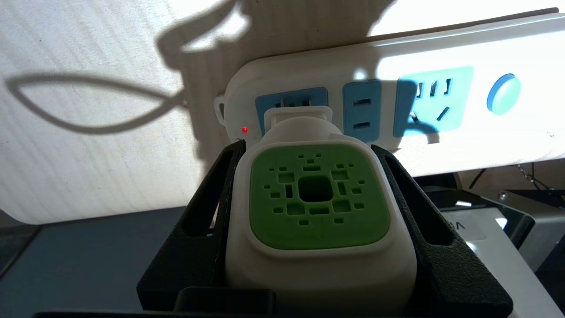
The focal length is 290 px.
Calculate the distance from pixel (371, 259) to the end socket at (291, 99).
8.8 cm
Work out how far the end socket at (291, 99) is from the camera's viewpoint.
14.0 cm
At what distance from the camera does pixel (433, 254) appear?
7.9 cm
